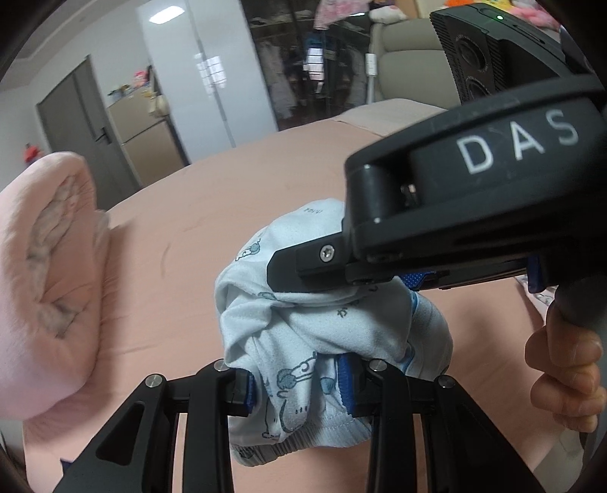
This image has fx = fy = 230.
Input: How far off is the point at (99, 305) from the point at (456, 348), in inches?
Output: 27.9
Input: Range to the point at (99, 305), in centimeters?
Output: 41.7
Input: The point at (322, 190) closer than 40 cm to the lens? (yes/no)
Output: No.
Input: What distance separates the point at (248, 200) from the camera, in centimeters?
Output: 57.6
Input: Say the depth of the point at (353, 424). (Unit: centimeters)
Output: 8.5
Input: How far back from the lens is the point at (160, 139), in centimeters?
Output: 155.2
